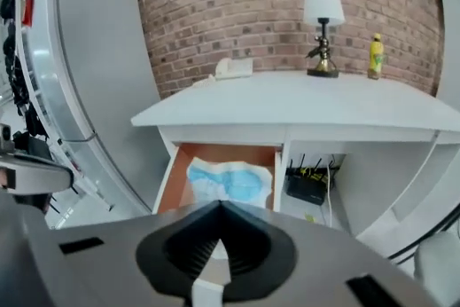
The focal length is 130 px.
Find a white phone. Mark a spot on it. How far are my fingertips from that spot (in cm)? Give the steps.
Where the fingertips would meet: pixel (215, 197), depth ≈ 10.7 cm
White phone: pixel (233, 68), depth ≈ 56.8 cm
Forward = object depth − fingertip depth = 56.8 − 10.7 = 46.1 cm
Right of the fingertips ≈ 5.2 cm
Down from the fingertips ≈ -35.5 cm
Distance = √(forward² + right² + down²) = √(46.1² + 5.2² + (-35.5)²) = 58.4 cm
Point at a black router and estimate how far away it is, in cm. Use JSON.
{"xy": [306, 184], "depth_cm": 81.6}
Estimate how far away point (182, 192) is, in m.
0.399
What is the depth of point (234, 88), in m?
0.390
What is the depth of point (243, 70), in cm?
54.1
